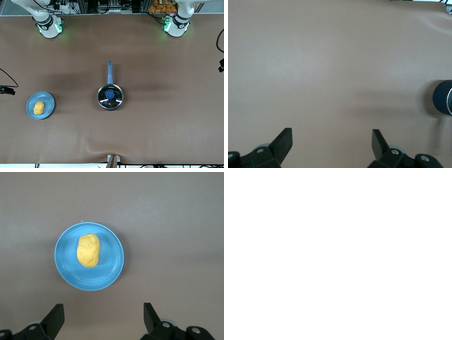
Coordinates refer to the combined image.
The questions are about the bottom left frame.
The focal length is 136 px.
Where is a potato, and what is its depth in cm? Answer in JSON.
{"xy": [88, 250], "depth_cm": 35.4}
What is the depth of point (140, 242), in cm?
39.2
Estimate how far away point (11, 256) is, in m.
0.419
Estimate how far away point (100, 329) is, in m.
0.456
